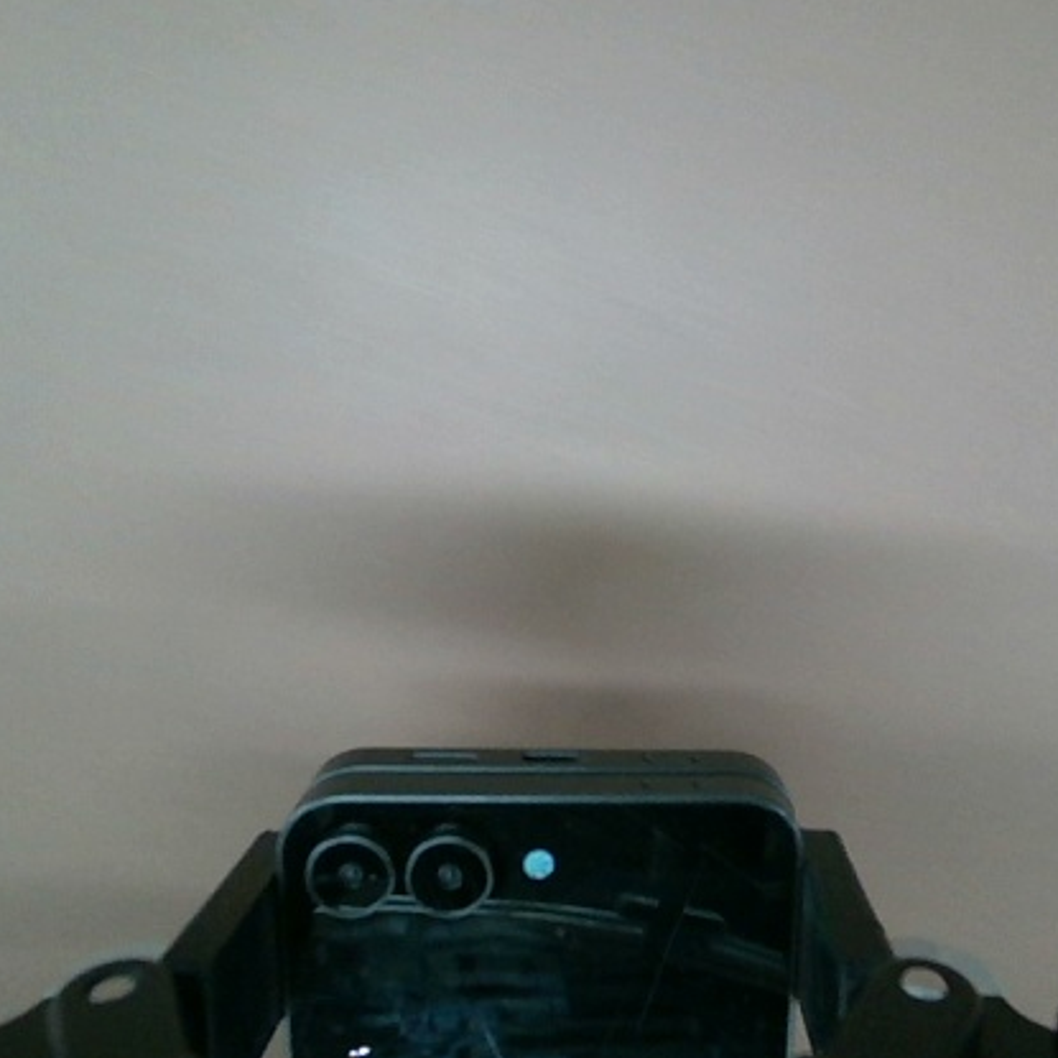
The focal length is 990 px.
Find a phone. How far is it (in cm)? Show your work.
Pixel: (546, 919)
Edges: (286, 922), (796, 922)
Size in pixels = 796 - 286 = 510 px
Physical size ≈ 6.6 cm
Depth = focal length × physical size / size in pixels = 990 × 6.6 / 510 = 12.8 cm
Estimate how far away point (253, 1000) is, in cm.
13.0
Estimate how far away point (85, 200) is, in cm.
23.6
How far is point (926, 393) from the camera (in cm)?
24.8
